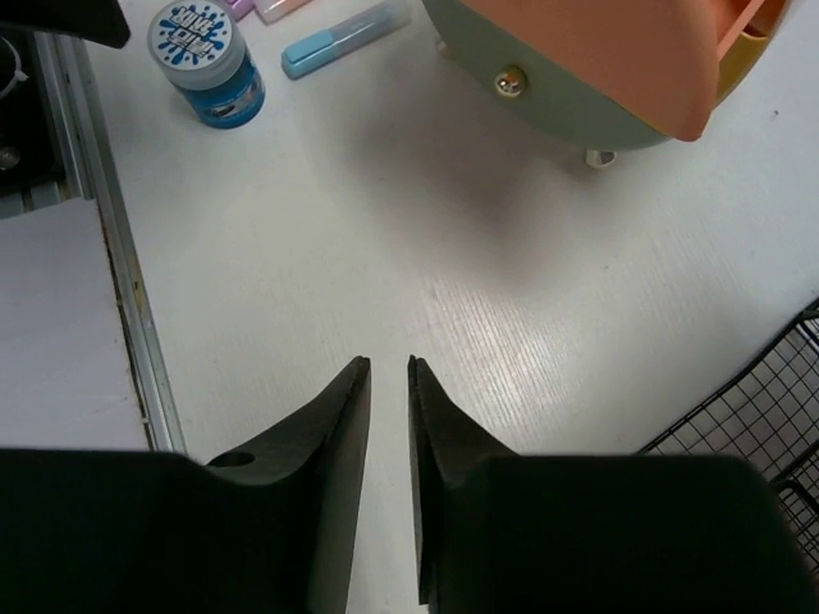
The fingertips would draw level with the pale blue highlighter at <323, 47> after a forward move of 35.0 cm.
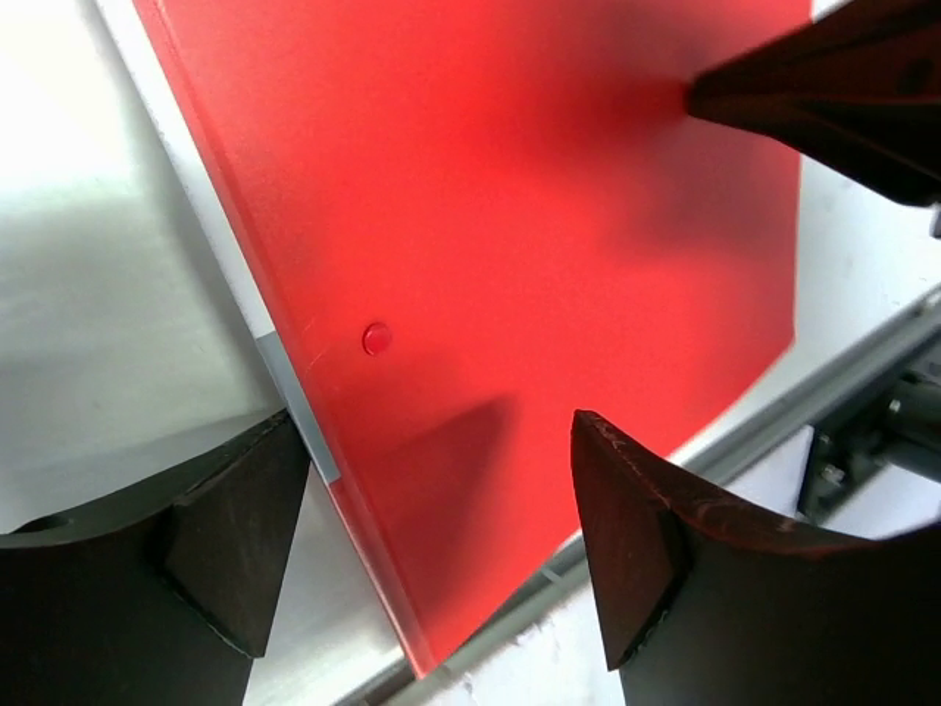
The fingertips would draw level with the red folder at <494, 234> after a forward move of 4.6 cm.
